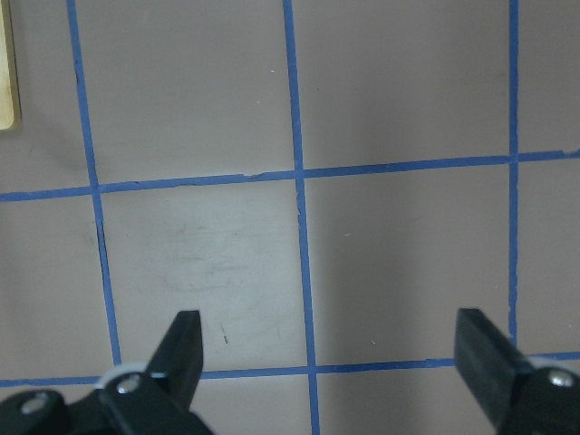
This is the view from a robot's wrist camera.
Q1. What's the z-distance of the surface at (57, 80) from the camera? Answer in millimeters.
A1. roughly 474 mm

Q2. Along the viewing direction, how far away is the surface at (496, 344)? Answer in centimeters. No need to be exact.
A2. roughly 12 cm

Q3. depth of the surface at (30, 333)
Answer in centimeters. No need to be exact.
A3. roughly 52 cm

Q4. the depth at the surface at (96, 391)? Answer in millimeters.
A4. roughly 99 mm

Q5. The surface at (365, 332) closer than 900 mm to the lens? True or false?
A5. true

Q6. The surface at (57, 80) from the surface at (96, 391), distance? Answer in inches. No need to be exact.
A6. roughly 19 in

